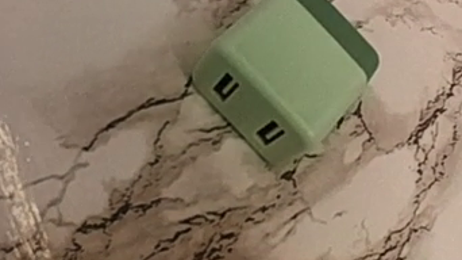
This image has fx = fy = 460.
> Tell me how wide the dark green cube adapter is. Measure in millimetres.
Roughly 49mm
